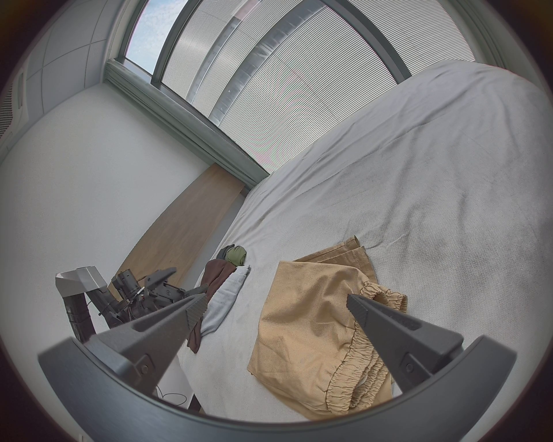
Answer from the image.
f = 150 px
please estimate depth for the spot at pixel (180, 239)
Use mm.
936 mm.
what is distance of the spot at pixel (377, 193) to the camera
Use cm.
28.3 cm.
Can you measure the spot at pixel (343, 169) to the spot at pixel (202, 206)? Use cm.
107.4 cm.
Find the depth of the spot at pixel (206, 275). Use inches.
25.3 in.
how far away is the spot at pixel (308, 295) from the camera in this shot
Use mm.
220 mm.
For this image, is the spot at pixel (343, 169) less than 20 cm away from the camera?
No.
